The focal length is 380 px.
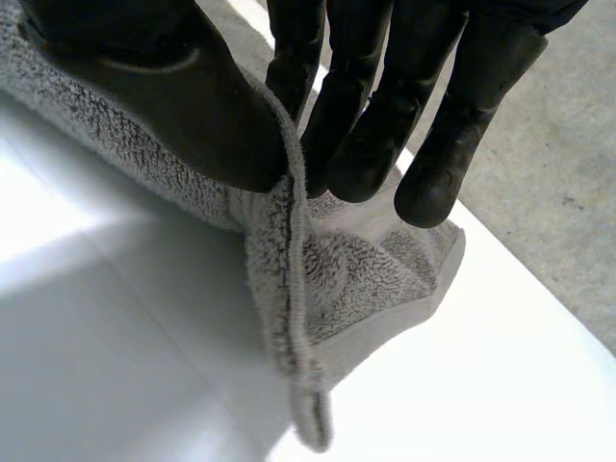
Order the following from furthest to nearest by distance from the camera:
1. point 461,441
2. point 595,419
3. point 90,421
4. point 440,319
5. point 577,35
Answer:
point 577,35
point 595,419
point 440,319
point 461,441
point 90,421

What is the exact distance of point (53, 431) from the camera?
0.100 meters

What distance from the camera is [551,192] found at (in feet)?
1.767

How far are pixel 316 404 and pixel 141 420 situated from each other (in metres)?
0.070

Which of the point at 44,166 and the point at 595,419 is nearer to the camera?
the point at 44,166

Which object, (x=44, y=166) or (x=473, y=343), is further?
(x=473, y=343)

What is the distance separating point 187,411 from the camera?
0.124 metres

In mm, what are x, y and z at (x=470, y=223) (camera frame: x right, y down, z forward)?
(236, -6, 539)

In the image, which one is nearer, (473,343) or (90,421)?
(90,421)

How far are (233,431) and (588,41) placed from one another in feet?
1.972

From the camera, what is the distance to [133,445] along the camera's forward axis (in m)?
0.109

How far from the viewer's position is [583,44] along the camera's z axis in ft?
1.572

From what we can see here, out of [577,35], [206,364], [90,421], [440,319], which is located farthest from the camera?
[577,35]

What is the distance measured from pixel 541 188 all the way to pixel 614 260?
0.456 ft

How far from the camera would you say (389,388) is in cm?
19.4

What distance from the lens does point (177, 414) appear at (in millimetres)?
122

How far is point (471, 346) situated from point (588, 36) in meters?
0.451

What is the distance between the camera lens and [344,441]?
156 mm

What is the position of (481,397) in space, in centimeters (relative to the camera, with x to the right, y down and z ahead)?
(11.5, 11.0, 24.4)

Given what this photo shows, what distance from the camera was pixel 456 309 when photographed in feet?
1.002

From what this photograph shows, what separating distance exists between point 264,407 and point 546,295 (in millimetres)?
533

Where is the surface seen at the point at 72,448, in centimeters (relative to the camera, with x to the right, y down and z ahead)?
(-6.2, 5.9, 10.1)

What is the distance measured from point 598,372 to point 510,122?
13.39 inches
